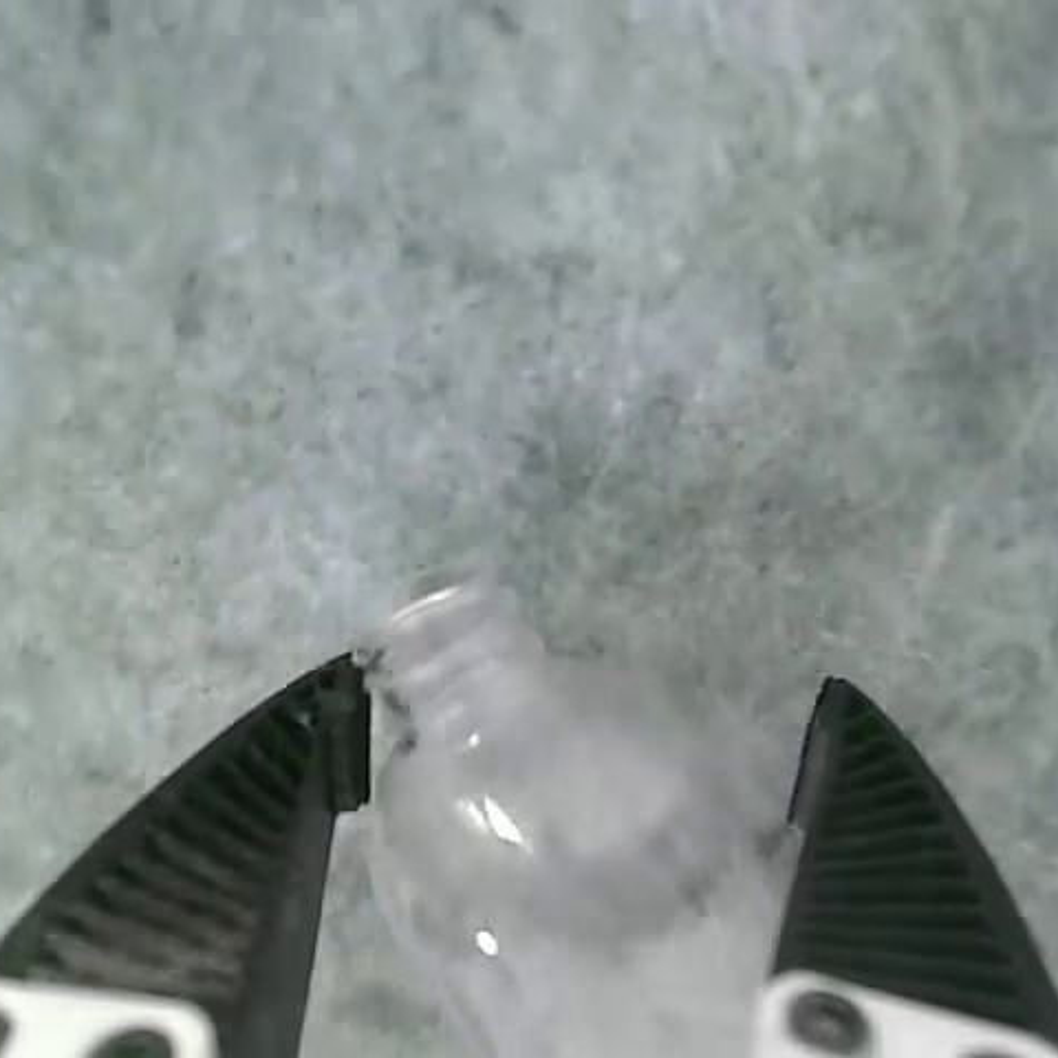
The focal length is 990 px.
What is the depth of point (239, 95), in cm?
11.6
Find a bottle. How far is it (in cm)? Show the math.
Pixel: (499, 754)
Edge pixels: (373, 826), (719, 808)
Apparent size = sqrt((719 - 373)**2 + (826 - 808)**2) = 346 px
Real size ~ 4.8 cm
Distance from the camera = focal length * real size / apparent size = 990 * 4.8 / 346 = 13.7 cm
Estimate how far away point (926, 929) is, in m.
0.085
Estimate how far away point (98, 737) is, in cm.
13.5
